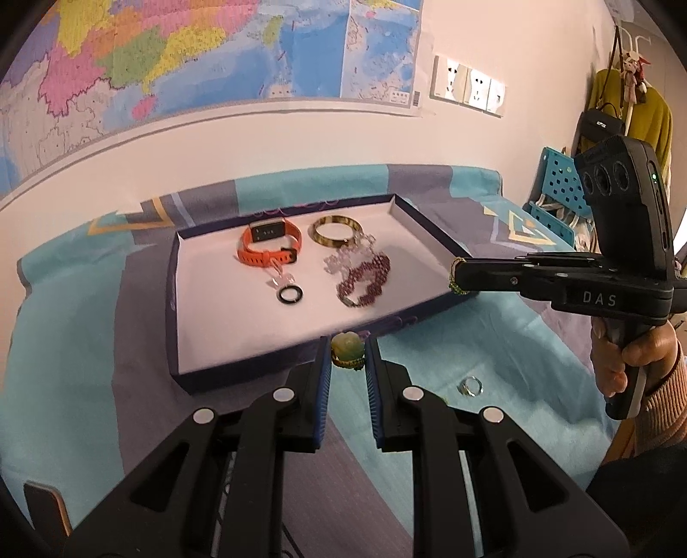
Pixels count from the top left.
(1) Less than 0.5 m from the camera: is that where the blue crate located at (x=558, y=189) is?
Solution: no
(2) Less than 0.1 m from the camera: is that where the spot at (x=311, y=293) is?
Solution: no
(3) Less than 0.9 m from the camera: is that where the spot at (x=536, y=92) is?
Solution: yes
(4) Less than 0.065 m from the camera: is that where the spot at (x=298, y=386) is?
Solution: no
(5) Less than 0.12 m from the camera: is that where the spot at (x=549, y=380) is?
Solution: no
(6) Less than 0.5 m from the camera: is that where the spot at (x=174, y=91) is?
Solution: yes
